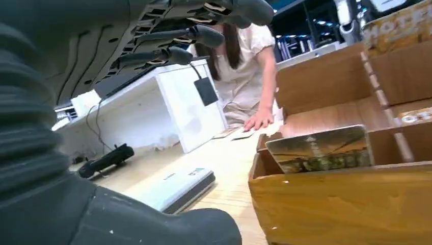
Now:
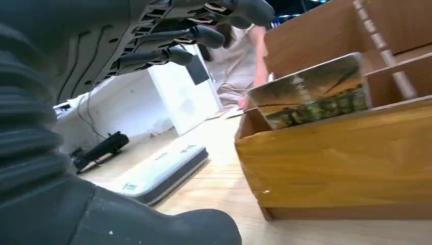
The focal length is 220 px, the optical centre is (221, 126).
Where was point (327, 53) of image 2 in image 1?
[334, 95]
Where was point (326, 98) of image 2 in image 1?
[335, 154]
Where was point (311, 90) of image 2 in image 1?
[321, 147]
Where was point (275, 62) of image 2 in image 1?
[285, 98]
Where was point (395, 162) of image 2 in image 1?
[394, 215]
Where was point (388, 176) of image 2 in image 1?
[388, 227]
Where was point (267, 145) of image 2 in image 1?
[278, 187]
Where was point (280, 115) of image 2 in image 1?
[292, 163]
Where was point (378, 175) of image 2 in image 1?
[379, 225]
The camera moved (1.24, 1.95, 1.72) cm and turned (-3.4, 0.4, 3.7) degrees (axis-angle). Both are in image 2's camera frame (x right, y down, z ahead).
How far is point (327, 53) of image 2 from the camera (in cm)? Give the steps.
Match in image 1: (334, 95)
Lens distortion: small
With the camera's turn undone = (334, 95) rotated by (3.4, -0.4, -3.7) degrees = (331, 74)
Shift in y = 74 - 53 = 21 px
Pixels from centre = 74 - 126 = -52 px
Depth = (focal length · move down - pixels from centre · move ahead) / shift = (220 · 1.95 - (-52) · 1.72) / 21 = (429 - (-89.44)) / 21 = 518.44 / 21 = 24.7 cm
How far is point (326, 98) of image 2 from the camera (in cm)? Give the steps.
Match in image 1: (335, 154)
Lens distortion: small
With the camera's turn undone = (335, 154) rotated by (3.4, -0.4, -3.7) degrees = (334, 133)
Shift in y = 133 - 98 = 35 px
Pixels from centre = 133 - 126 = 7 px
Depth = (focal length · move down - pixels from centre · move ahead) / shift = (220 · 1.95 - 7 · 1.72) / 35 = (429 - 12.04) / 35 = 416.96 / 35 = 11.9 cm
